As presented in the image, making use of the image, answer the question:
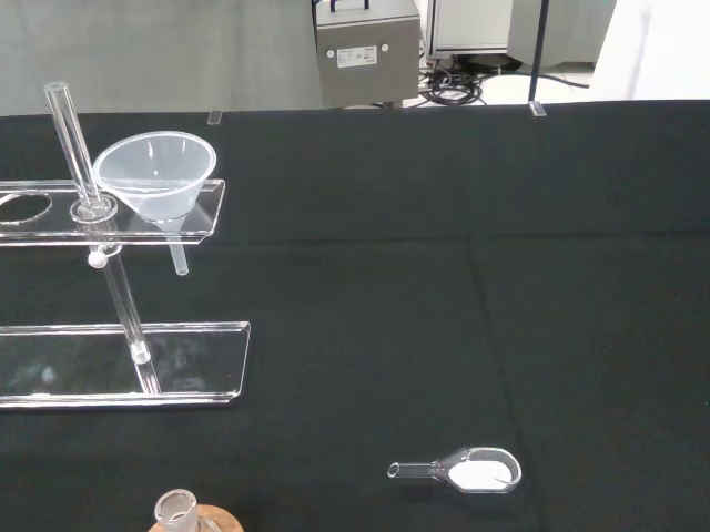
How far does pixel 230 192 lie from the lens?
886 millimetres

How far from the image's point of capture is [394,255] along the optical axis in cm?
78.6

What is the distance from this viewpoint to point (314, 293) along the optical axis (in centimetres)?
73.7

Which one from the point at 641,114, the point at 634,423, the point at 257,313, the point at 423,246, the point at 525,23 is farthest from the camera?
the point at 525,23

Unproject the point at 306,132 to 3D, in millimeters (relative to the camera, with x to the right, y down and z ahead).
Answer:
(-77, -200, 1004)

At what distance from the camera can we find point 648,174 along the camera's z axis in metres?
0.914

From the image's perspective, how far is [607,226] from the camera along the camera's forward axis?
826 mm

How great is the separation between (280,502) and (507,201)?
49.3 cm

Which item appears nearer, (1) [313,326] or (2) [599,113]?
(1) [313,326]

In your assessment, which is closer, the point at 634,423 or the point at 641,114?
the point at 634,423

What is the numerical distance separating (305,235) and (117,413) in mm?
305

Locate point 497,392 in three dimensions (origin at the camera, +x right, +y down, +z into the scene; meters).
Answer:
(0.129, 0.117, 0.632)

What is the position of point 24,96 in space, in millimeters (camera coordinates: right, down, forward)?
(-857, -439, 1759)

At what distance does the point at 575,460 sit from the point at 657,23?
117.8 cm

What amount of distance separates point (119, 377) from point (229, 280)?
162 mm

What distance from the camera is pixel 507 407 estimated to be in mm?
619

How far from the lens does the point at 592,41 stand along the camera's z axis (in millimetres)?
2158

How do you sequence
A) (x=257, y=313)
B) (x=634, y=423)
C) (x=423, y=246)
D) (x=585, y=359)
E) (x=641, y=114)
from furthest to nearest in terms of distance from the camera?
(x=641, y=114)
(x=423, y=246)
(x=257, y=313)
(x=585, y=359)
(x=634, y=423)

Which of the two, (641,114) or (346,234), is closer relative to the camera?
(346,234)

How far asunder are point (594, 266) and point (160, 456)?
0.501 meters

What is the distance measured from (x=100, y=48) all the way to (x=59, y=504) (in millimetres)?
1438

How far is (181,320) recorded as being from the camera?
2.312 feet

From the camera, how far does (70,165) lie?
511 millimetres
